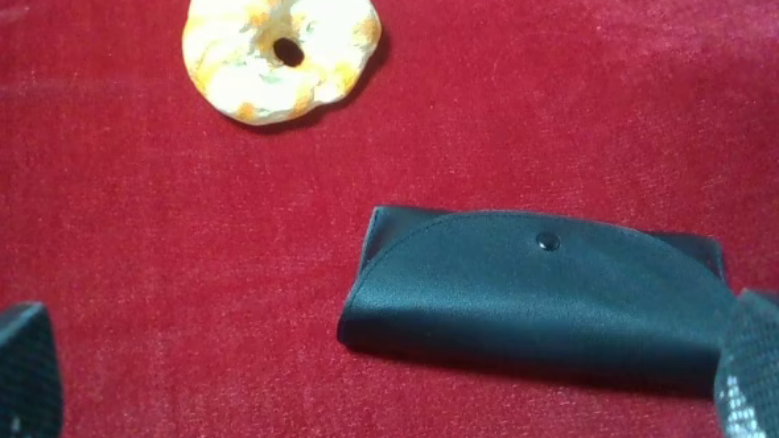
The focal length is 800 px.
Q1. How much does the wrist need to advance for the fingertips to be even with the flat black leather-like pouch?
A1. Still 18.3 centimeters.

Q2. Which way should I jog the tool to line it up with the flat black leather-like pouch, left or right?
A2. My answer: right.

